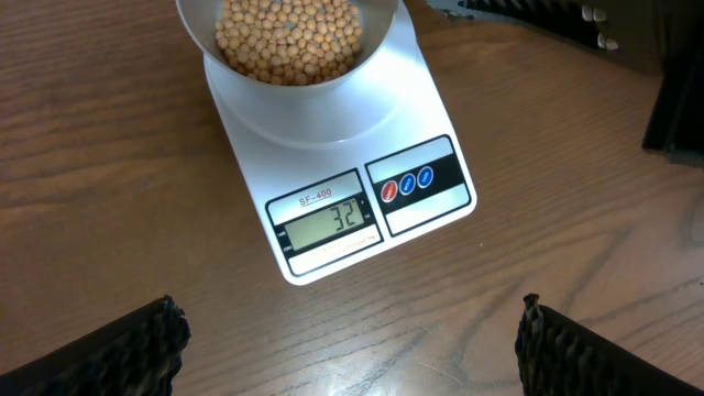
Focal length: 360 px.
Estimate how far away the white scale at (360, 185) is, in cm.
25.8
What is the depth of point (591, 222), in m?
0.296
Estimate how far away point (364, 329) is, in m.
0.260
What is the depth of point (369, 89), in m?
0.239
